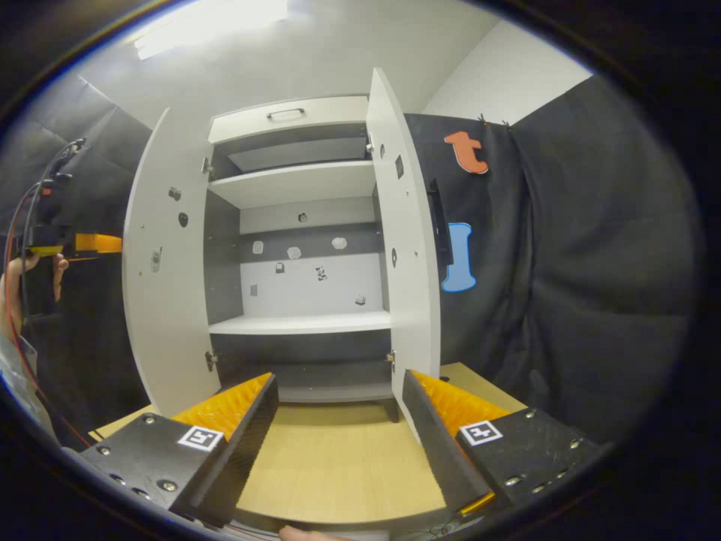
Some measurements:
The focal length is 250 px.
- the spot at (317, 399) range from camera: 52.3 cm.
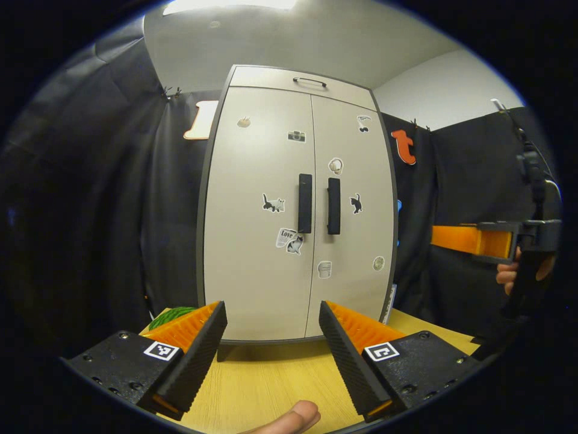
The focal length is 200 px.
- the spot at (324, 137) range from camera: 47.2 cm.
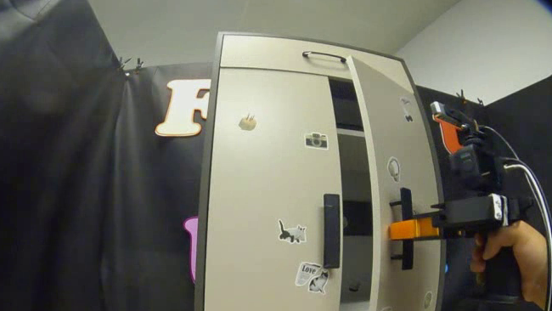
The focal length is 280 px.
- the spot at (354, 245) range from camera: 76.4 cm.
